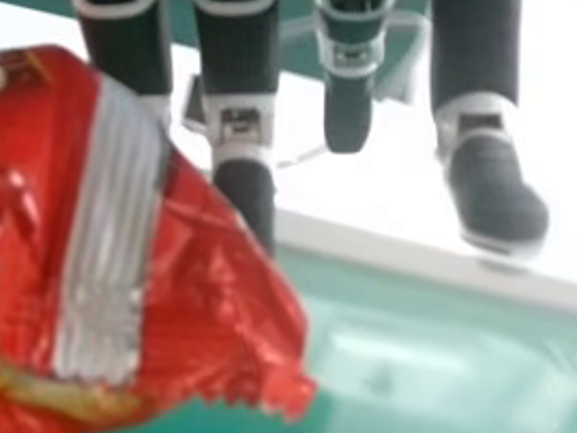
| depth at the spot at x=344, y=204 | 458 mm. |
| the spot at x=442, y=286 camera depth | 459 mm. |
| camera depth of the spot at x=552, y=266 | 477 mm. |
| distance between the spot at x=344, y=204 and the spot at x=565, y=284 | 147 mm. |
| the spot at x=565, y=284 depth (from camera) | 477 mm. |
